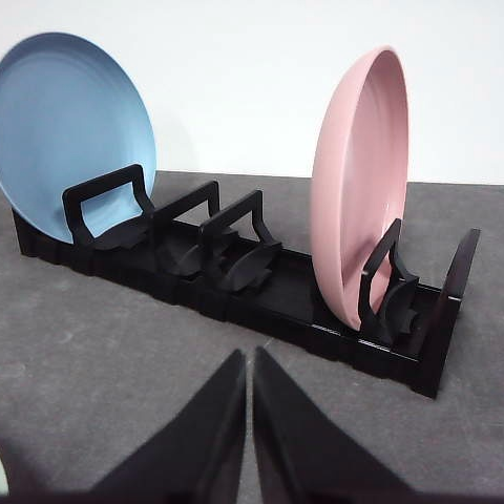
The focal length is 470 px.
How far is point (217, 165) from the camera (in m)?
0.734
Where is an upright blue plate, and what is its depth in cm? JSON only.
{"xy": [65, 135], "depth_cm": 47.6}
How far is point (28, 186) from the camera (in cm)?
43.2
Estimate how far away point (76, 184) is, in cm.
48.1
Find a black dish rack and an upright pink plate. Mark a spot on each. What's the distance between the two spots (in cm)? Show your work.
Black dish rack: at (249, 285), depth ~ 41.8 cm
Upright pink plate: at (359, 183), depth ~ 38.6 cm
Gap in the image plane ~ 12.4 cm
Depth gap = 41.8 - 38.6 = 3.2 cm
Straight-line distance = sqrt(gap in the image plane**2 + depth gap**2) = sqrt(12.4**2 + 3.2**2) = 12.8 cm
